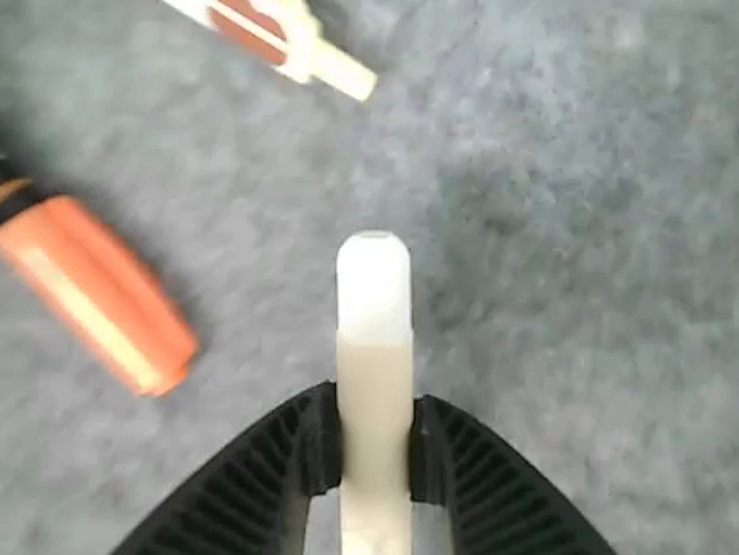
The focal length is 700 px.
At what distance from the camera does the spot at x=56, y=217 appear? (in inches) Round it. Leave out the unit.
5
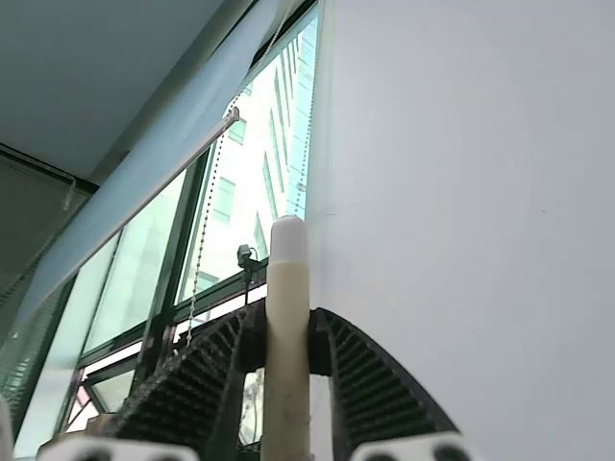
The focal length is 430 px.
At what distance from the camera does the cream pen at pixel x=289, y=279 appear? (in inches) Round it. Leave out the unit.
5
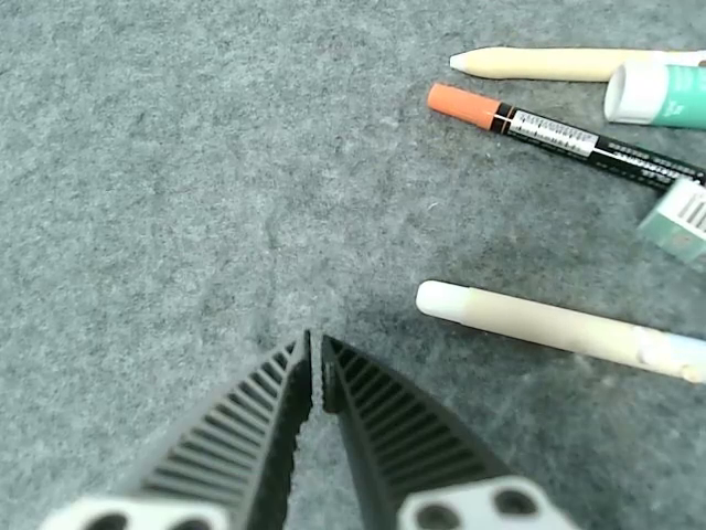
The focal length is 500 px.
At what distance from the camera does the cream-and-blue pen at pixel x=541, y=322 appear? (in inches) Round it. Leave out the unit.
6
